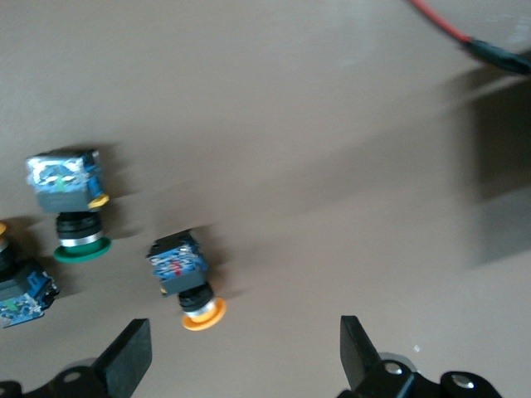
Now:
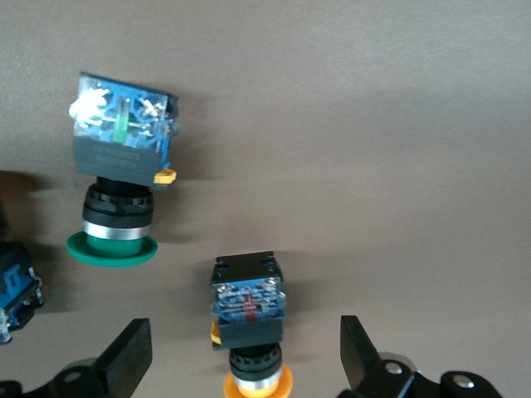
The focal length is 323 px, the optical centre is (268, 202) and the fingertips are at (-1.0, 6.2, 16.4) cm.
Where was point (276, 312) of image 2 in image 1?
[193, 267]
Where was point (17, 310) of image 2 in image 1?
[43, 298]
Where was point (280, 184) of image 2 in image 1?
[179, 186]
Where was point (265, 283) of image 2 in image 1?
[179, 250]
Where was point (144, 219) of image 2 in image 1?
[95, 228]
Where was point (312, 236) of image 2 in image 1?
[213, 213]
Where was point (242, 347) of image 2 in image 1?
[182, 292]
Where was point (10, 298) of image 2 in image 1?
[35, 291]
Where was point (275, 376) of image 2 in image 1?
[210, 305]
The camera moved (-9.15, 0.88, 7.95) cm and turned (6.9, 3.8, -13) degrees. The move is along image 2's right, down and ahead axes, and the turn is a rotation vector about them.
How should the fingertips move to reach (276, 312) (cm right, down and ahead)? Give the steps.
In image 1: (193, 267)
Lens distortion: small
Corrected for the turn = (193, 267) rotated by (-6.9, -3.8, 13) degrees = (150, 288)
Disparity in x = 150 - 276 = -126 px
Pixels from centre = 150 - 268 = -118 px
Depth = (focal length * move right - pixels from centre * move ahead) / disparity = (323 * (-9.15) - (-118) * 7.95) / (-126) = (-2955.45 - (-938.1)) / (-126) = -2017.35 / (-126) = 16.0 cm
Right of the camera = (x - centre x) * depth / focal length = (276 - 268) * 16.0 / 323 = 0.4 cm
Down from the camera = (y - centre y) * depth / focal length = (312 - 202) * 16.0 / 323 = 5.4 cm
From the fingertips = (right, down, depth) - fingertips = (0.4, 5.4, 16.0) - (-1.0, 6.2, 16.4) = (1.4, -0.8, -0.4) cm
If I closed now, would that point be between the fingertips? yes
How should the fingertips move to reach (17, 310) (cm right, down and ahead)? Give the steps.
In image 1: (43, 298)
Lens distortion: small, but the shift is too small to rely on once the turn is undone
Estimated depth: about 15.9 cm
Right of the camera: about -12.5 cm
Down from the camera: about 5.4 cm
From the fingertips = (right, down, depth) - fingertips = (-12.5, 5.4, 15.9) - (-1.0, 6.2, 16.4) = (-11.5, -0.8, -0.5) cm
If I closed now, would that point be between the fingertips? no
